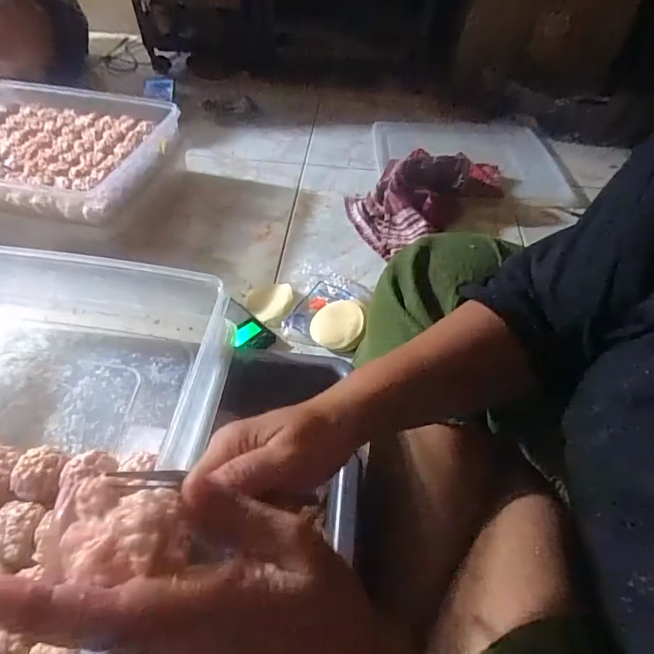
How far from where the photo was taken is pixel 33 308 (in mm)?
463

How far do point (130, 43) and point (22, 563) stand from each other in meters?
1.409

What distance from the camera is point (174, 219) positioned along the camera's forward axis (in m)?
0.766

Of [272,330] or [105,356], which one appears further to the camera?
[272,330]

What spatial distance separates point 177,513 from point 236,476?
0.050 m

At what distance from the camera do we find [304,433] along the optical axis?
241 mm

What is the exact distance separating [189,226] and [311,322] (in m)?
0.308

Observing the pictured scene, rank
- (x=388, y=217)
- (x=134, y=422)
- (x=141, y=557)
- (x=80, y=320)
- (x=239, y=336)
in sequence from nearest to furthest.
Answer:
1. (x=141, y=557)
2. (x=134, y=422)
3. (x=80, y=320)
4. (x=239, y=336)
5. (x=388, y=217)

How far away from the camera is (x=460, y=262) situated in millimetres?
437

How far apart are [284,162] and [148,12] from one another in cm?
62.1

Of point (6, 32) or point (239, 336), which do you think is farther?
point (6, 32)

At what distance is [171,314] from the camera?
0.458 metres

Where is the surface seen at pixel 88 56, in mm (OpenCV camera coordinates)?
(-665, -756, 1258)

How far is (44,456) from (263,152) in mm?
732

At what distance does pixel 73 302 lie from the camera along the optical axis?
46.4 cm

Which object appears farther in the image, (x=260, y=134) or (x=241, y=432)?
(x=260, y=134)

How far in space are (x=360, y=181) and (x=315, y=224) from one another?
0.195 m

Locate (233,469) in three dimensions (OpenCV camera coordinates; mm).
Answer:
(-46, 71, 224)

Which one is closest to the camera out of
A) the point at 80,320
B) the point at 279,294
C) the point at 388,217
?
the point at 80,320

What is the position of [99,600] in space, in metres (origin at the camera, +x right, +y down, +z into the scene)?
(-0.073, 0.088, 0.145)

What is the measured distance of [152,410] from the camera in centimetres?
39.3

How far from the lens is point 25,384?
1.317 ft

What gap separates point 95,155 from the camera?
73.8cm
